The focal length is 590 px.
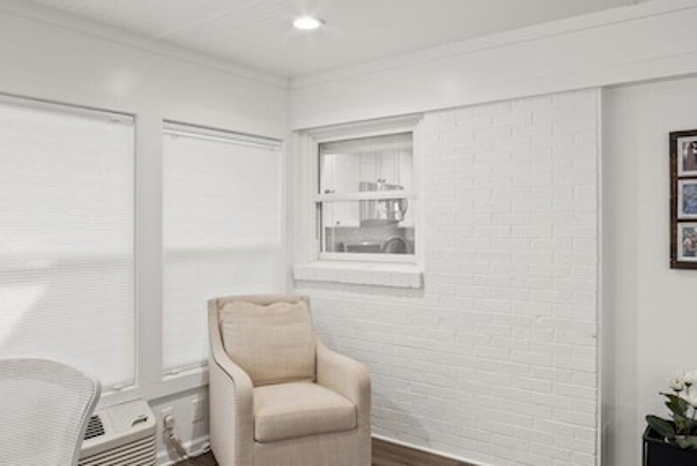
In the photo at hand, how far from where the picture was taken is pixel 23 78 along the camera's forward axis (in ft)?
9.10

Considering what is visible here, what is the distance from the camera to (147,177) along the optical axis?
334 centimetres

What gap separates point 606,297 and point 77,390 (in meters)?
2.61

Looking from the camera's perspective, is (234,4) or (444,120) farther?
(444,120)

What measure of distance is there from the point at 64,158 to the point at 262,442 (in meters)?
1.76

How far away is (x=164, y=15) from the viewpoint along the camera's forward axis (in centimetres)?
298

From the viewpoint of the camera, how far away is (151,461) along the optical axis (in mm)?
3060

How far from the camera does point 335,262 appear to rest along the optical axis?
4.28m

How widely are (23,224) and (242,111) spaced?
161cm

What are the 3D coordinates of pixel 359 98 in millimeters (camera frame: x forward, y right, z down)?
(3959, 74, -906)

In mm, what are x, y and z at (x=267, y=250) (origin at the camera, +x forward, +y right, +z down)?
(4167, -579, 126)

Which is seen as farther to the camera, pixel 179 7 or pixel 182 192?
pixel 182 192

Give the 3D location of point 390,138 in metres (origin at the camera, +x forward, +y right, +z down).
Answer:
(4.04, 0.29, -0.65)

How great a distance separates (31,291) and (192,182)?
1.15m

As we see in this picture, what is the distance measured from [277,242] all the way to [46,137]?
5.76 feet

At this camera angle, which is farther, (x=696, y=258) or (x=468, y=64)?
(x=468, y=64)

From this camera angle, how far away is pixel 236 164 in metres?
3.95

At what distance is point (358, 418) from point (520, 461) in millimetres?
982

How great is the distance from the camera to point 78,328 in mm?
3054

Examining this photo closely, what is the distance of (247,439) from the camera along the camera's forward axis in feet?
9.40

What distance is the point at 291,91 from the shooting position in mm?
4327
